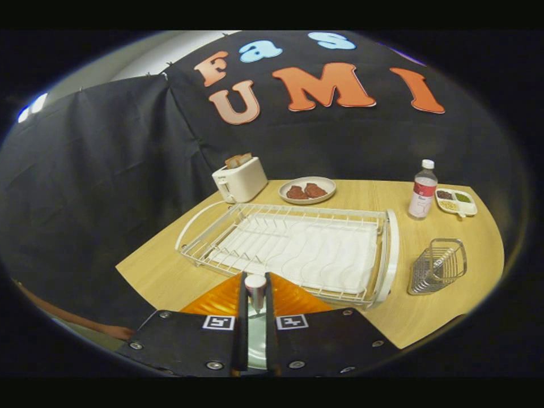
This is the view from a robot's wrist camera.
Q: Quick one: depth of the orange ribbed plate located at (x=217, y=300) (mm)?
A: 92 mm
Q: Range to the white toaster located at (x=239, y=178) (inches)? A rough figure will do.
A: 26 in
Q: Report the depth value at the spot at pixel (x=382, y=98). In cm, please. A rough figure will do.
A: 50 cm
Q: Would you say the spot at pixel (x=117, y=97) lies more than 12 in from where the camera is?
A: yes
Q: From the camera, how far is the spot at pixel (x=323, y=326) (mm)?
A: 62 mm
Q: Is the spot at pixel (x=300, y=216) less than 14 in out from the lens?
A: no
